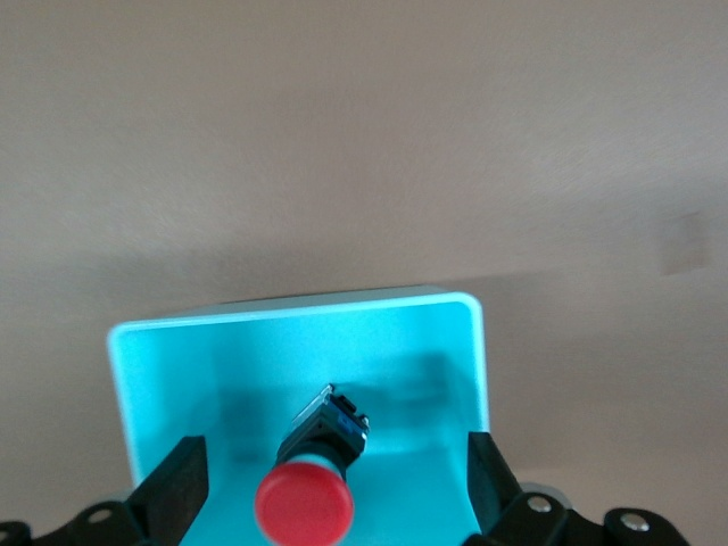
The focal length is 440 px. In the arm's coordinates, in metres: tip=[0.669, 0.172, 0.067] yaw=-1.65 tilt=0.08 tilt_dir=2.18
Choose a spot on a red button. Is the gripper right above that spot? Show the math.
Red button: at (304, 503)
Going straight down, the gripper lands at: (357, 372)
Error right in the image ≈ -0.014 m
Error up in the image ≈ -0.023 m
Image right, in the arm's axes = (cos(yaw), sin(yaw)) = (cos(-1.65), sin(-1.65)) = (-0.079, -0.997)
Image up, in the arm's axes = (-sin(yaw), cos(yaw)) = (0.997, -0.079)
Move = error right · image right + error up · image up = -0.014 · (-0.079, -0.997) + (-0.023) · (0.997, -0.079) = (-0.022, 0.016) m
Goal = tip + move = (0.669, 0.172) + (-0.022, 0.016) = (0.647, 0.188) m
Length of the move = √((-0.022)² + 0.016²) = 0.027 m
Lined up (within 0.02 m)? 0.027 ≥ 0.02, so no
